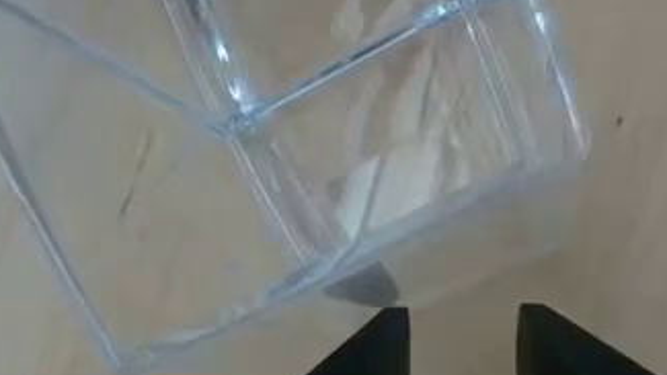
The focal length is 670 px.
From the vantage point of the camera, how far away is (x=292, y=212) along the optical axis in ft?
0.508

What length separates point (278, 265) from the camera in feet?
0.502

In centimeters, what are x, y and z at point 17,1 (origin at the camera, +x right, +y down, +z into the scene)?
(-8.5, -5.0, 19.0)

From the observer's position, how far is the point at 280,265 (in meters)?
0.153

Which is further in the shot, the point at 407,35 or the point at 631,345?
the point at 407,35

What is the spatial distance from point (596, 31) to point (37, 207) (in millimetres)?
141

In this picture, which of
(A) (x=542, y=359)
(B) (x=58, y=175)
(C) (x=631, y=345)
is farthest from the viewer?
(B) (x=58, y=175)

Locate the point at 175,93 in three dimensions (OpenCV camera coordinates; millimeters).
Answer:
(-39, -23, 170)

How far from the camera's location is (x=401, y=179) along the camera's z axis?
0.149 metres

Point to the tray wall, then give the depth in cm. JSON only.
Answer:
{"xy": [341, 261], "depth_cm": 14.9}

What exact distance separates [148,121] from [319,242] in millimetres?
55

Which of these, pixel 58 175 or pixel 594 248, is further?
pixel 58 175

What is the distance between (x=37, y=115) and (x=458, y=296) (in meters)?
0.119

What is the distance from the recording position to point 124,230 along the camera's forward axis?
16.6 centimetres

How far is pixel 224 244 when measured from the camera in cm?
15.8

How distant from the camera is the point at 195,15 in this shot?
0.568 ft

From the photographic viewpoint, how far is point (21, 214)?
0.176 m

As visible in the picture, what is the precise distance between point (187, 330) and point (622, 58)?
4.54 inches
